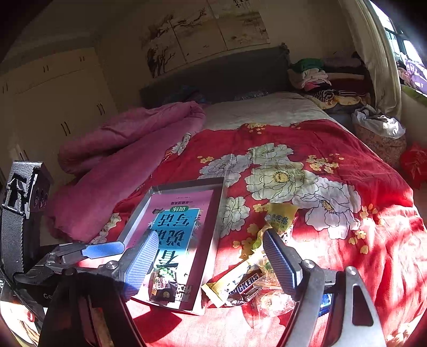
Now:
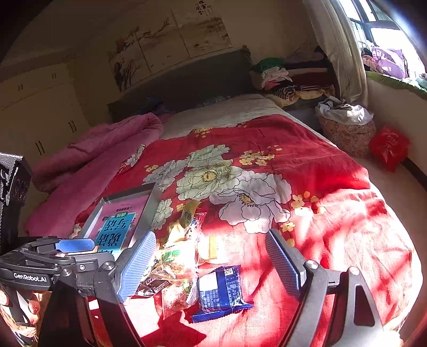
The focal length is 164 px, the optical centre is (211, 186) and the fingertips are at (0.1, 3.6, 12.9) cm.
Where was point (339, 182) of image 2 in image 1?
[394, 198]
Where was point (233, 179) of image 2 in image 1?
[312, 185]
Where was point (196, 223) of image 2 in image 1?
[291, 227]
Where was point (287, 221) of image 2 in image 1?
[358, 230]
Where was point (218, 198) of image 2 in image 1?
[302, 202]
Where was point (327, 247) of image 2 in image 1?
[389, 254]
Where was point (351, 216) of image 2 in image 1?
[402, 230]
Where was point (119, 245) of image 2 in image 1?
[185, 246]
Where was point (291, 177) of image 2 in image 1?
[361, 190]
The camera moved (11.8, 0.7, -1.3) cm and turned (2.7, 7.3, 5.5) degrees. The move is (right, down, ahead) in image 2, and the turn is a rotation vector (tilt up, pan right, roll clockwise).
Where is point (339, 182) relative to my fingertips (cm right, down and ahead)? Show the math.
In image 1: (394, 198)
Lens distortion: too large to triangulate
Depth by eye ≈ 22.7 cm
Right of the camera ≈ 22.8 cm
Down from the camera ≈ -0.8 cm
From the fingertips = (right, down, depth) − fingertips = (22.8, -0.8, 22.7) − (0.1, 3.6, 12.9) = (22.7, -4.4, 9.8) cm
Is that point where the fingertips would close? no
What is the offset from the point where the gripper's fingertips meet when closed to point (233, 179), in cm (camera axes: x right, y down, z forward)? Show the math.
In image 1: (312, 185)
Lens distortion: too large to triangulate
Depth by eye ≈ 31.4 cm
Right of the camera = (x − centre x) × depth ÷ focal length = (233 − 211) × 31.4 ÷ 164 = 4.2 cm
Down from the camera = (y − centre y) × depth ÷ focal length = (179 − 186) × 31.4 ÷ 164 = -1.3 cm
From the fingertips = (right, down, depth) − fingertips = (4.2, -1.3, 31.4) − (0.1, 3.6, 12.9) = (4.1, -4.9, 18.5) cm
Is that point where the fingertips would close? no
